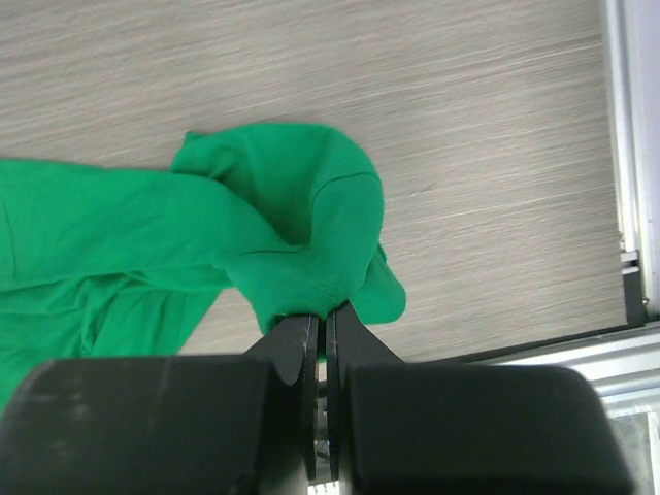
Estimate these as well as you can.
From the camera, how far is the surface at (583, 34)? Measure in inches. 15.5 in
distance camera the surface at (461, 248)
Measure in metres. 0.425 m
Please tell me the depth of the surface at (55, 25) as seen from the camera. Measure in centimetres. 39.2 cm
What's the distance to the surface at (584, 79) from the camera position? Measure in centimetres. 40.0 cm
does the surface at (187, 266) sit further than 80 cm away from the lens no
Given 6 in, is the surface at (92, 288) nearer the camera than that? no
